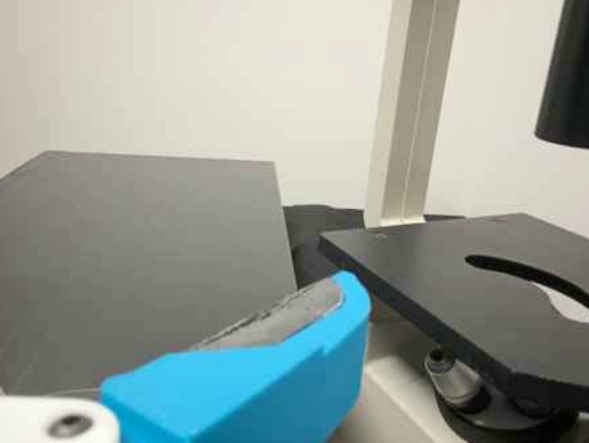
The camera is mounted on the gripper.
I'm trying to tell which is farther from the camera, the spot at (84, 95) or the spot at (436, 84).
the spot at (84, 95)
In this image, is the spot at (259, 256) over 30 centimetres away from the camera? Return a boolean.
true
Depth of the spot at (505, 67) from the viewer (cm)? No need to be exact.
approx. 107 centimetres
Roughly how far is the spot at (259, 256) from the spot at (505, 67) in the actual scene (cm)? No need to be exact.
approx. 85 centimetres
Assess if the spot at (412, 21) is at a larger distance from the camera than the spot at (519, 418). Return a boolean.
true
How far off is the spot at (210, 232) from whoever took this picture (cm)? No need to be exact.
approx. 44 centimetres
